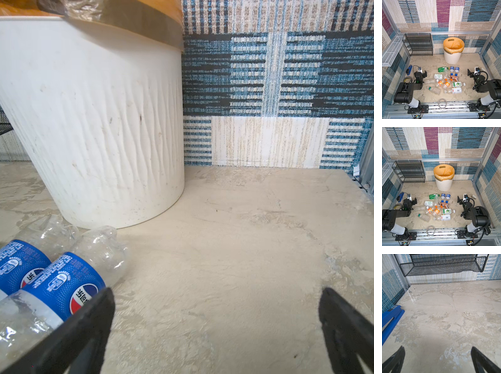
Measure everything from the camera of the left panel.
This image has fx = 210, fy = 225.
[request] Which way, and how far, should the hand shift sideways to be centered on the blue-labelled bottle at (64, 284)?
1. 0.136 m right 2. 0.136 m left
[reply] 2. 0.136 m left
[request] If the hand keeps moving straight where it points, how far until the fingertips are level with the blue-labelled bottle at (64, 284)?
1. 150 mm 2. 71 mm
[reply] 2. 71 mm
